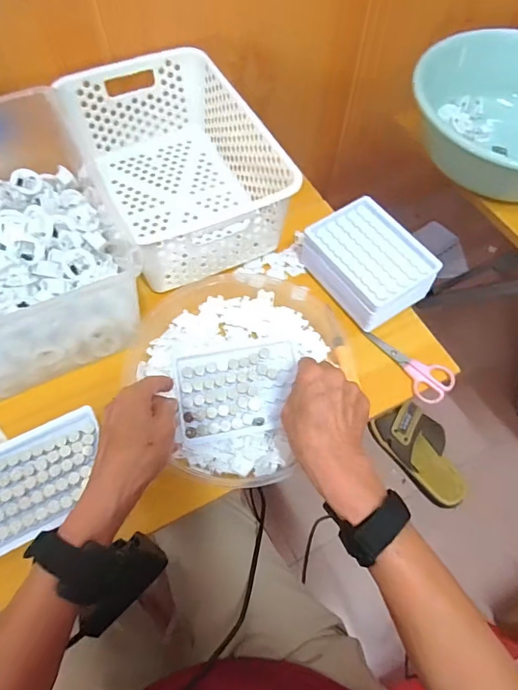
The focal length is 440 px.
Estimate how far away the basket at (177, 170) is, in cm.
57.6
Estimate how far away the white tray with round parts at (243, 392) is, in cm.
45.8
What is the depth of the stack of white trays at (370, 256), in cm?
52.9
